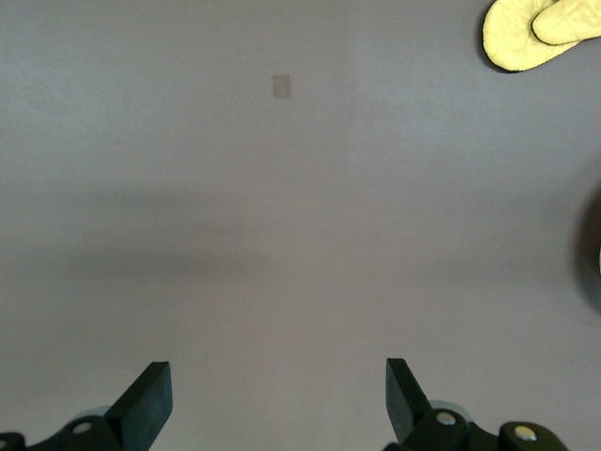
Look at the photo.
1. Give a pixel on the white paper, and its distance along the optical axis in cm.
no white paper in view
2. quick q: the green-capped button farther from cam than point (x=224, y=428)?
no green-capped button visible
